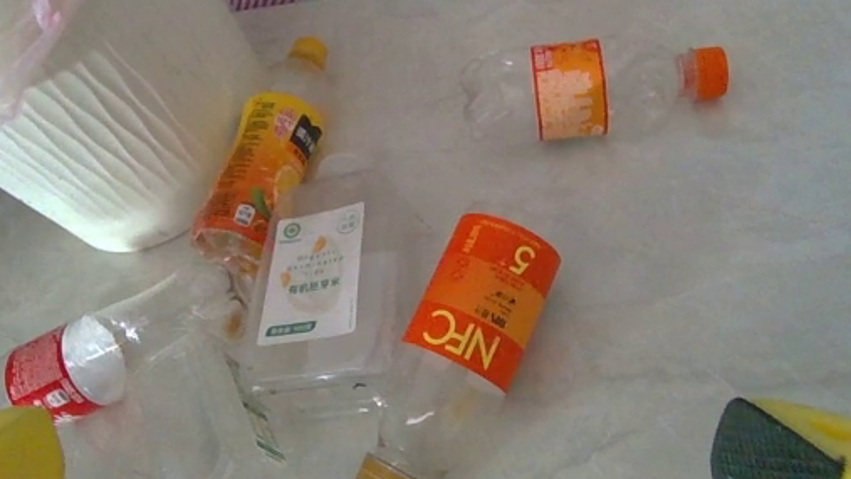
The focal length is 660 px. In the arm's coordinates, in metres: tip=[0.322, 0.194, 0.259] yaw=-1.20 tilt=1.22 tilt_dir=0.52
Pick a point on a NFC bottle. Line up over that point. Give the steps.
NFC bottle: at (469, 347)
Where the gripper would land: below the image
Gap right in the image ≈ -0.034 m
Gap up in the image ≈ 0.117 m
Image right, in the arm's axes = (cos(yaw), sin(yaw)) = (cos(-1.20), sin(-1.20)) = (0.362, -0.932)
Image up, in the arm's axes = (-sin(yaw), cos(yaw)) = (0.932, 0.362)
Move = gap right * image right + gap up * image up = -0.034 * (0.362, -0.932) + 0.117 * (0.932, 0.362) = (0.097, 0.074) m
Goal = tip + move = (0.322, 0.194) + (0.097, 0.074) = (0.419, 0.268) m
Distance to move = sqrt(0.097^2 + 0.074^2) = 0.122 m
Lined up already (within 0.02 m)? 0.122 >= 0.02, so no
